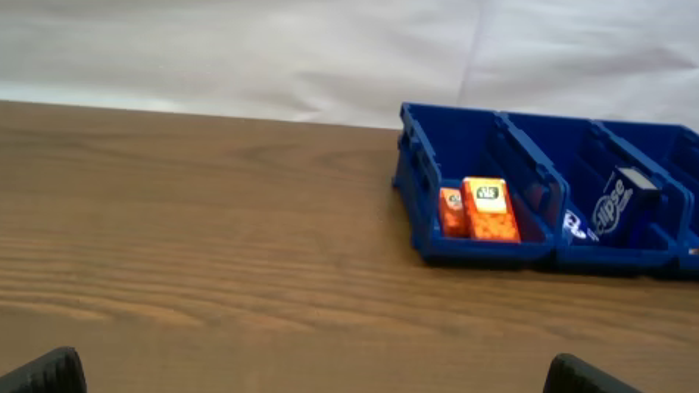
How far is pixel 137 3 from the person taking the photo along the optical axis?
513mm

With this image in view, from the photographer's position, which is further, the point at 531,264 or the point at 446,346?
the point at 531,264

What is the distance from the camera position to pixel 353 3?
0.536 meters

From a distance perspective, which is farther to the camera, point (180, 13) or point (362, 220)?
point (180, 13)

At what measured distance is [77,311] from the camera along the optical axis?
297 millimetres

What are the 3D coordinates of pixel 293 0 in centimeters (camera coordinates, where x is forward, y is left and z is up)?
(52.9, 6.3, 21.7)

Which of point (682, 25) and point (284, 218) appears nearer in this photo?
point (284, 218)

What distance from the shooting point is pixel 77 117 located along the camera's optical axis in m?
0.536

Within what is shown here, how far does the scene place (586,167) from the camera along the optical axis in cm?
50.2

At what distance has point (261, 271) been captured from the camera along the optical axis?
0.359m

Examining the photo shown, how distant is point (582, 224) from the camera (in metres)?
0.467

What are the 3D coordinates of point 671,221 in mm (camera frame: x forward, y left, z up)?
(400, -254, -20)

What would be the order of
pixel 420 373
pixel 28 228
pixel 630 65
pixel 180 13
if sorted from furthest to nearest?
pixel 630 65, pixel 180 13, pixel 28 228, pixel 420 373

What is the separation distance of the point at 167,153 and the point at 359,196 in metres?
0.210

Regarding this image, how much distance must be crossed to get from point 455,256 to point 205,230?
8.09 inches

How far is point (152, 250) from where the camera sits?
0.359 meters

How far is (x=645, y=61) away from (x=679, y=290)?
0.322 metres

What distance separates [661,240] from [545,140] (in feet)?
0.513

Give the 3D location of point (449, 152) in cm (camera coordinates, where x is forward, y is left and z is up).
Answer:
(51.3, -10.3, 4.6)

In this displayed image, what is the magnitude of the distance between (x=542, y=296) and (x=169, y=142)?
0.396 metres

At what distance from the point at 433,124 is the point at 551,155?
5.33 inches

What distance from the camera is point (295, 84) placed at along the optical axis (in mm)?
581

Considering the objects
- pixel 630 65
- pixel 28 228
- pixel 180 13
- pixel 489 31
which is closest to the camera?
pixel 28 228
